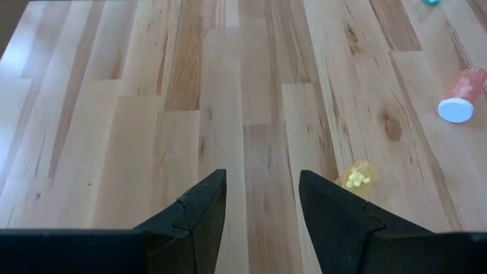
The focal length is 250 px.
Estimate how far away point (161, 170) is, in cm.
23.0
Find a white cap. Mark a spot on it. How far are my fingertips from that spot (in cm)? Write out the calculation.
Where the fingertips would meet: pixel (268, 182), depth ~ 11.0 cm
White cap: pixel (455, 107), depth ~ 24.0 cm
Ahead = object depth - fingertip depth = 24.0 - 11.0 = 13.0 cm
Right of the fingertips ~ 19.7 cm
Down from the fingertips ~ -5.0 cm
Straight-line distance = sqrt(ahead**2 + right**2 + down**2) = sqrt(13.0**2 + 19.7**2 + (-5.0)**2) = 24.1 cm
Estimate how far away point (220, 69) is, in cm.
27.9
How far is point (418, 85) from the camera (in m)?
0.271
